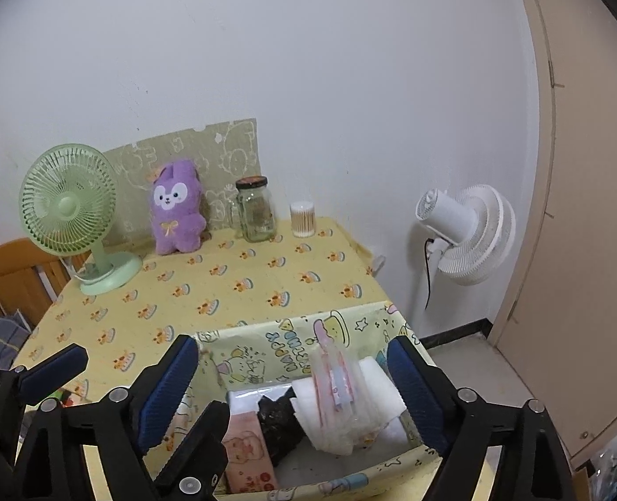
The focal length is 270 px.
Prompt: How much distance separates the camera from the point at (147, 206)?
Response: It's roughly 0.627m from the lens.

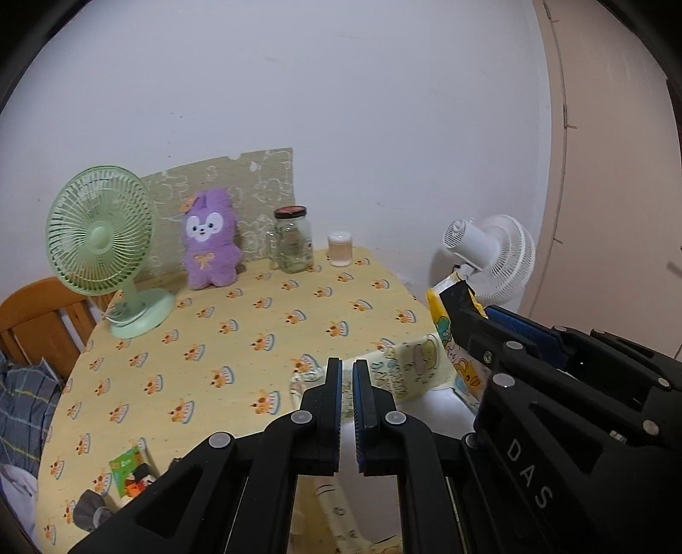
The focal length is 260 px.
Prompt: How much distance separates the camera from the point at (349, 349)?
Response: It's roughly 0.369m from the lens.

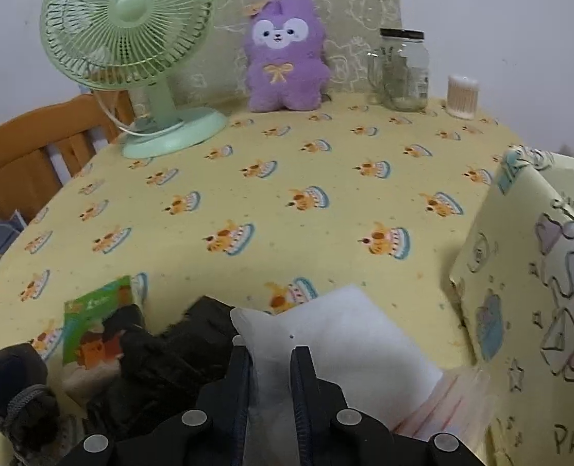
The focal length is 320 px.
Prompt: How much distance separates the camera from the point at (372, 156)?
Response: It's roughly 0.332m from the lens.

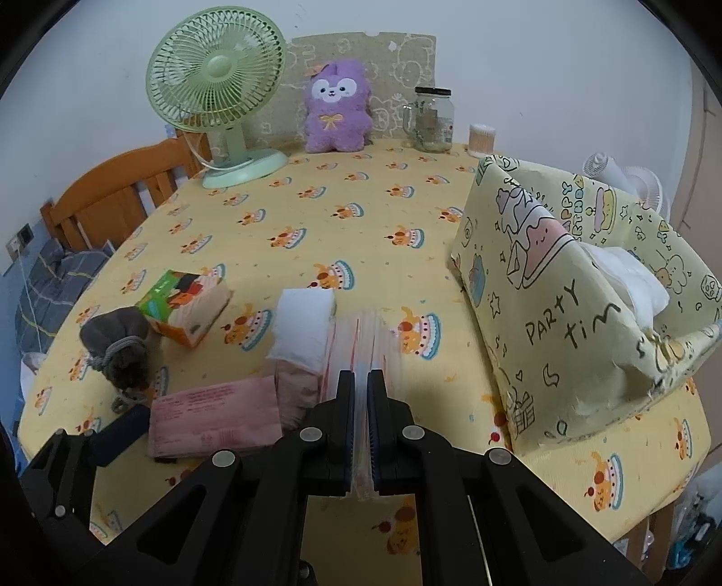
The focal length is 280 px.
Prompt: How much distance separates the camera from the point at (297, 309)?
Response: It's roughly 0.175m from the lens.

